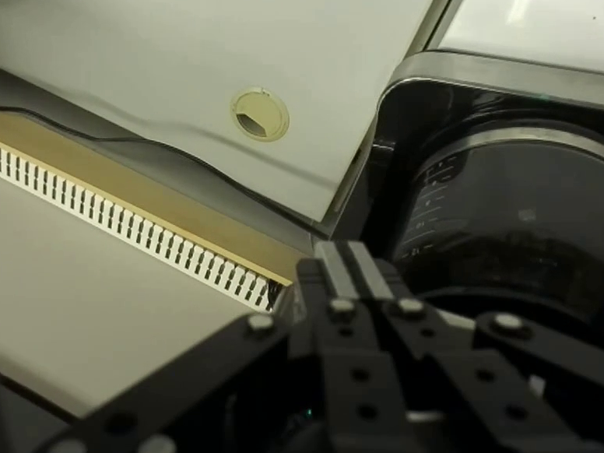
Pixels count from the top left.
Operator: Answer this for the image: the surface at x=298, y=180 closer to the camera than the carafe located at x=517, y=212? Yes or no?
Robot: no
